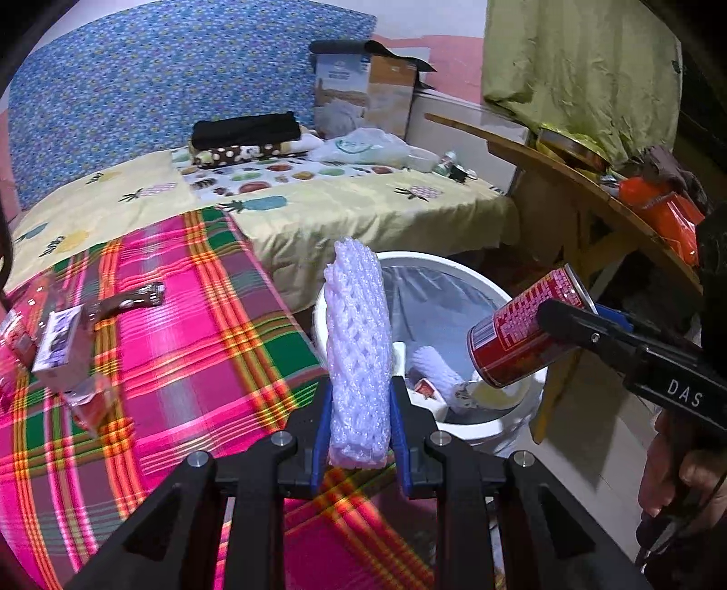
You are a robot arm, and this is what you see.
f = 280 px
the can at pixel (523, 336) depth from viewpoint - 14.9 centimeters.
the white trash bin at pixel (482, 284) distance from lens - 33.3 centimeters.
sensor-to-plaid table at pixel (173, 345) distance - 19.9 centimeters.
camera distance the point at (189, 276) minus the point at (204, 353) - 6.1 centimeters.
less depth (the point at (495, 208) vs the brown wrapper at pixel (125, 300)) - The brown wrapper at pixel (125, 300).
camera proximity the point at (460, 229) vs the bed at pixel (318, 200) - The bed at pixel (318, 200).
straight-line distance the white trash bin at pixel (482, 284) to the bed at pixel (318, 200) - 46.2 centimeters.
